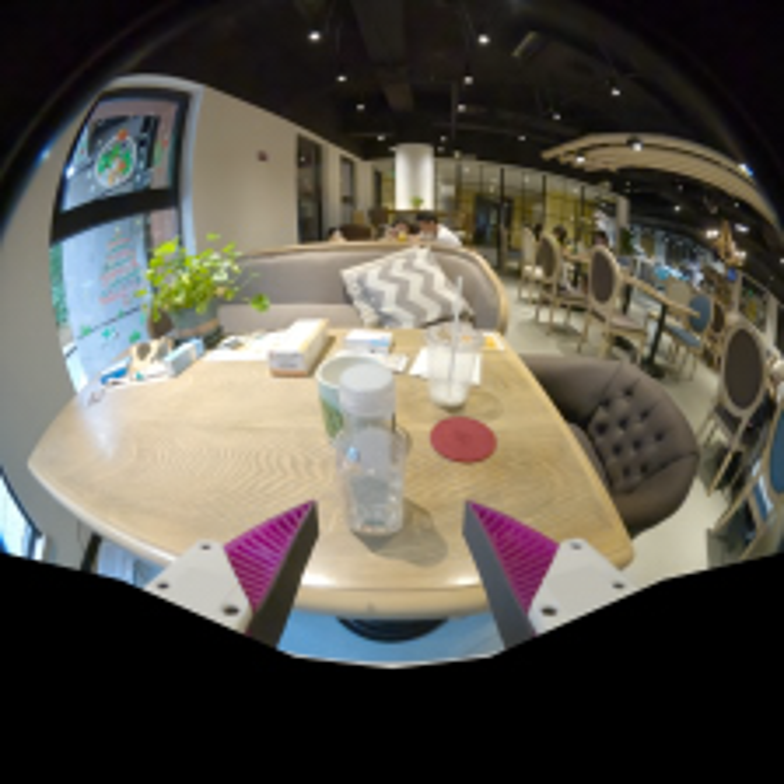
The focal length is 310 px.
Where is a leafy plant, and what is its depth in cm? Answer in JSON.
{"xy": [176, 278], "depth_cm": 55.7}
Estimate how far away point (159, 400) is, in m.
0.466
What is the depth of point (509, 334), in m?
2.706
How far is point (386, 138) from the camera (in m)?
3.985
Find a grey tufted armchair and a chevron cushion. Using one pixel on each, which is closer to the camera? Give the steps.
Grey tufted armchair: pixel (642, 446), depth ≈ 55.4 cm
Chevron cushion: pixel (404, 288), depth ≈ 130.2 cm
Comparison: 55.4 < 130.2
Answer: grey tufted armchair
